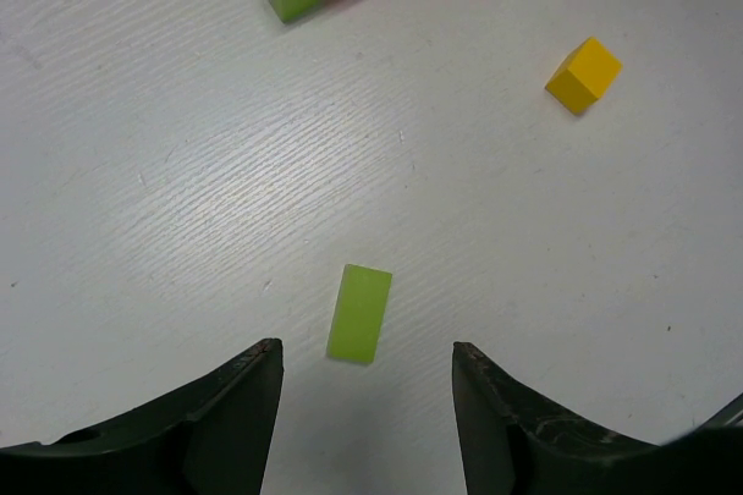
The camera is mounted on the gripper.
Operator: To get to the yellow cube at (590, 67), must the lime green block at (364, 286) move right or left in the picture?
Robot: right
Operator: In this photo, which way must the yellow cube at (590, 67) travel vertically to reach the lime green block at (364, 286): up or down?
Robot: down
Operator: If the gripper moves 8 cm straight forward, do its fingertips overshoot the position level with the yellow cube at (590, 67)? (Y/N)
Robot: N
